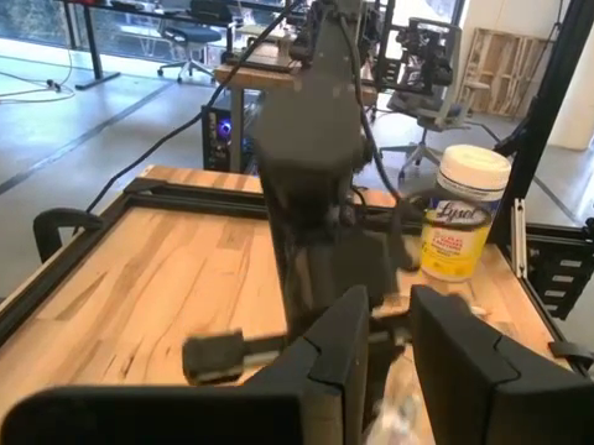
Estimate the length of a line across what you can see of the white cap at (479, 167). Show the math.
Real size ≈ 10.2 cm
Endpoints: (442, 158), (508, 175)
Size in the image = √((508 - 442)² + (175 - 158)²) = 68 px
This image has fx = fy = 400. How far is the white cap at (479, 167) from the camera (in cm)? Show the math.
Distance = focal length × real size / size in the image = 400 × 10.2 / 68 = 60.0 cm
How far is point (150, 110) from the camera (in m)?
3.83
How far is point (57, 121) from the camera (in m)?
3.27
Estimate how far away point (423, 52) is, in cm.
221.8
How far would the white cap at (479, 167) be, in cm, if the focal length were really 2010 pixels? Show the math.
Distance = focal length × real size / size in the image = 2010 × 10.2 / 68 = 301.5 cm
